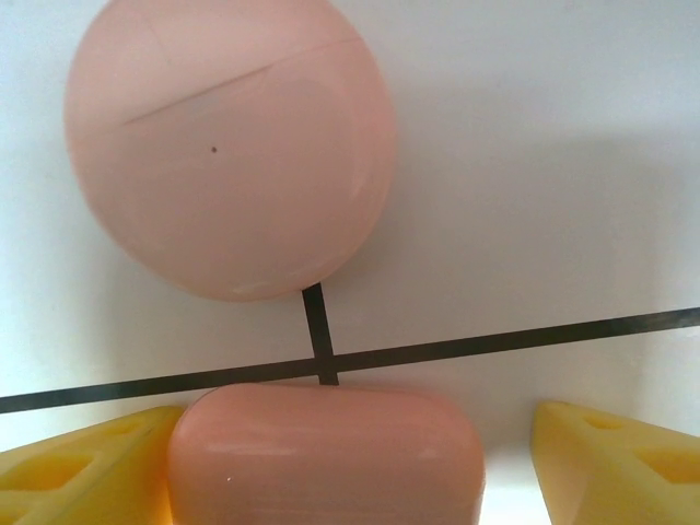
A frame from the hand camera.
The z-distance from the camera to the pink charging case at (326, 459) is 7.5 cm.
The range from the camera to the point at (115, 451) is 7.0 cm.
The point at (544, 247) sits 8.2 cm from the camera.
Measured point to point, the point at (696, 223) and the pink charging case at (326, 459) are 8.1 cm apart.
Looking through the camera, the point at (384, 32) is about 7.2 cm away.
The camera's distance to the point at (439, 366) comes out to 8.9 cm.
